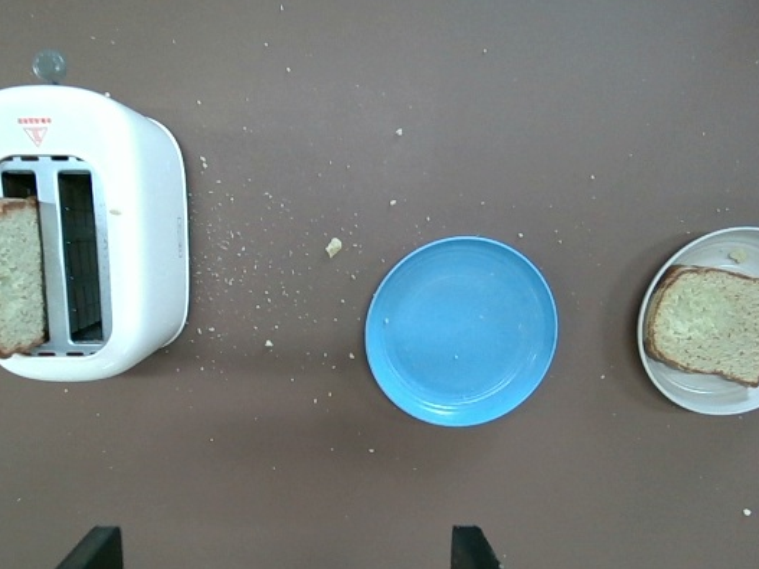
Prompt: For alignment with the toaster near (100, 166), is a rightward move of the end effector required?
(A) No
(B) Yes
Response: A

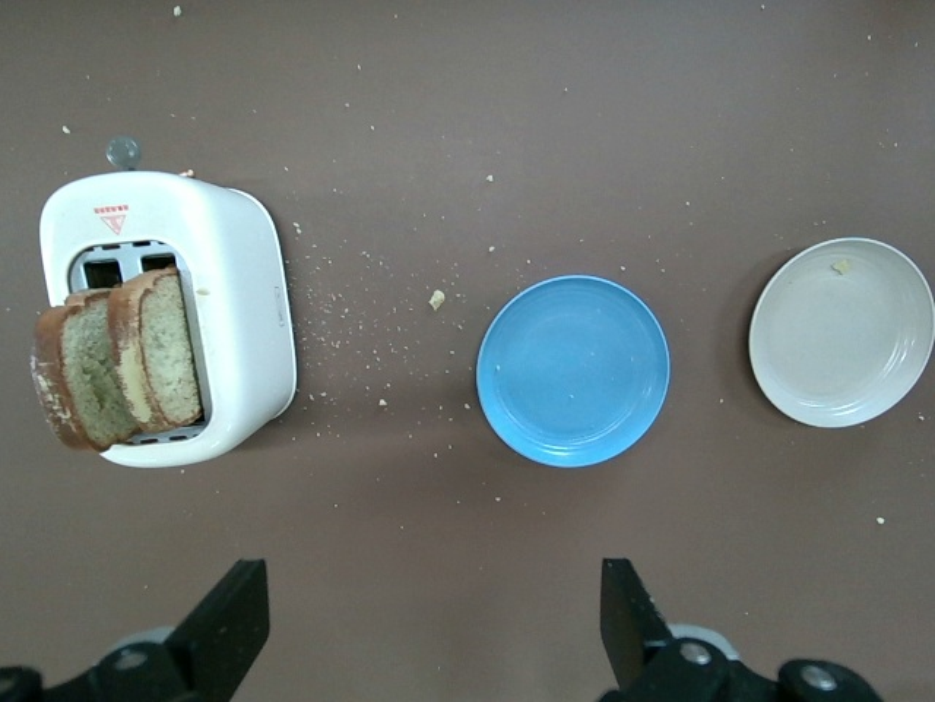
Prompt: For alignment with the blue plate near (573, 364), is a rightward move of the end effector required?
(A) No
(B) Yes
Response: B

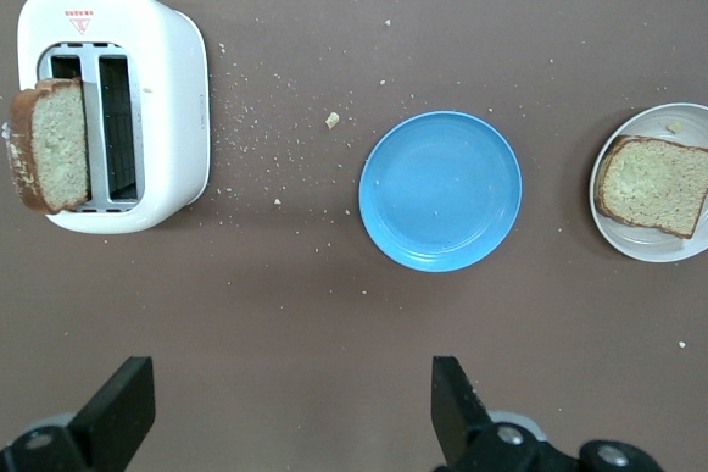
Prompt: For alignment with the toaster near (134, 51), is a rightward move of the end effector required?
(A) No
(B) Yes
Response: A

